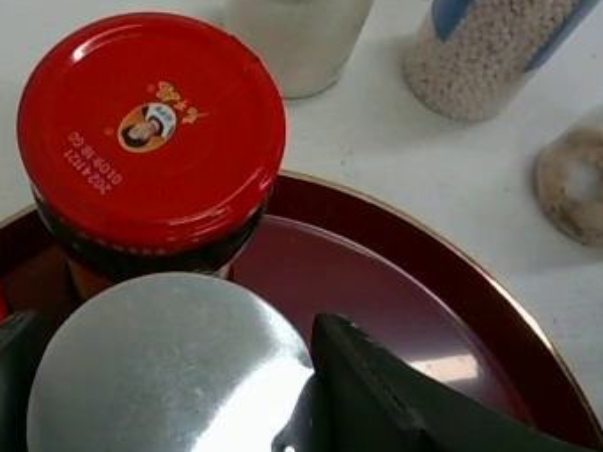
camera to the dark red tray near (426,316) distance pls
[millimetres]
approx. 310mm
From this vantage point, how far off is the silver-lidded jar near (169,429) (millimetres)?
approx. 111mm
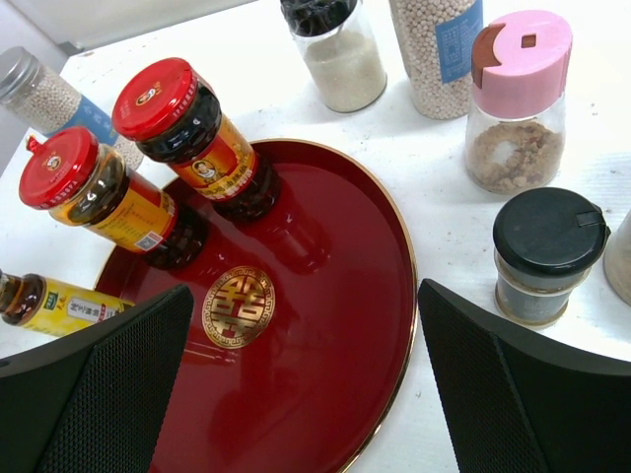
camera to the black-capped jar near (546,251) distance pls
[millimetres]
approx. 154mm
From this vantage point, how far off is the point at (54,44) (millimetres)?
approx. 729mm
